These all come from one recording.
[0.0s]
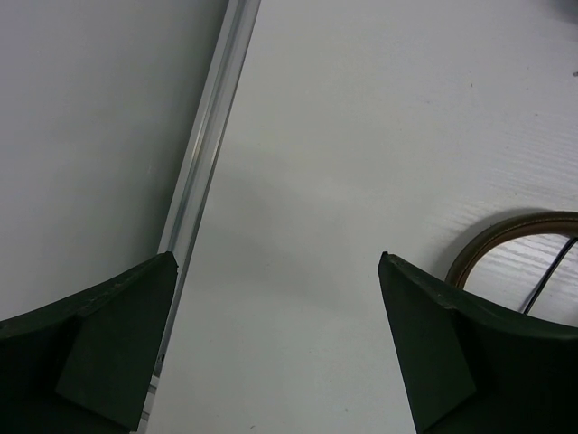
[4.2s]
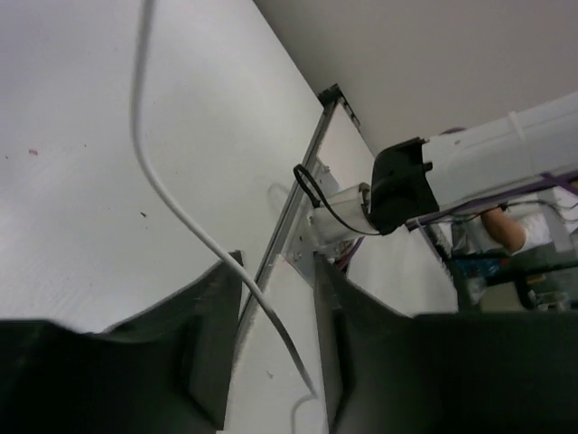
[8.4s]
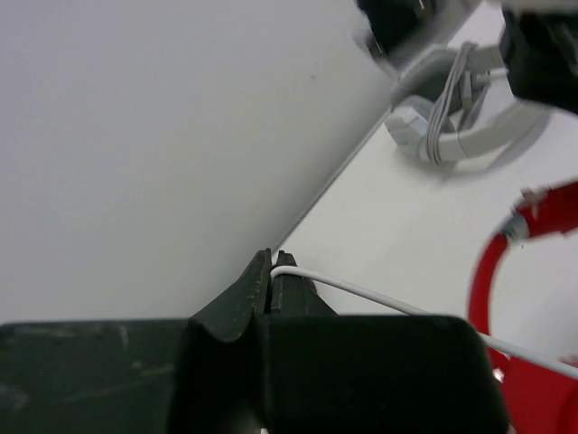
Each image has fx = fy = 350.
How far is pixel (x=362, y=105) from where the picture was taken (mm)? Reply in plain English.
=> Depth: 676 millimetres.
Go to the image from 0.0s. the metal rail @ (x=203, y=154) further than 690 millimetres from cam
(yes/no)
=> no
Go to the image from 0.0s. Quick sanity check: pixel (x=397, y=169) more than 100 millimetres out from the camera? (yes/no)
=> yes
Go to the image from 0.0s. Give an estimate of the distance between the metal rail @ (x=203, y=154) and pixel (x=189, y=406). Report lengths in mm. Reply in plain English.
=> It's about 234 millimetres.
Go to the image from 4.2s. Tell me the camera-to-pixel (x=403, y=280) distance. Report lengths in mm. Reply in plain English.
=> I'd estimate 694 millimetres.
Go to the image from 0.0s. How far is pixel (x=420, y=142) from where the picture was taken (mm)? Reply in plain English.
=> Somewhere near 274 millimetres.
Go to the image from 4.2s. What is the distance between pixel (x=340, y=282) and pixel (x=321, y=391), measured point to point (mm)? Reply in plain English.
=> About 327 millimetres, straight-line.
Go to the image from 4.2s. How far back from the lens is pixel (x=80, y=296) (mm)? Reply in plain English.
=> 229 millimetres, roughly.
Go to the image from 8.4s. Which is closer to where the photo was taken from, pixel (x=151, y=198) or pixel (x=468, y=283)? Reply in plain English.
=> Going with pixel (x=468, y=283).
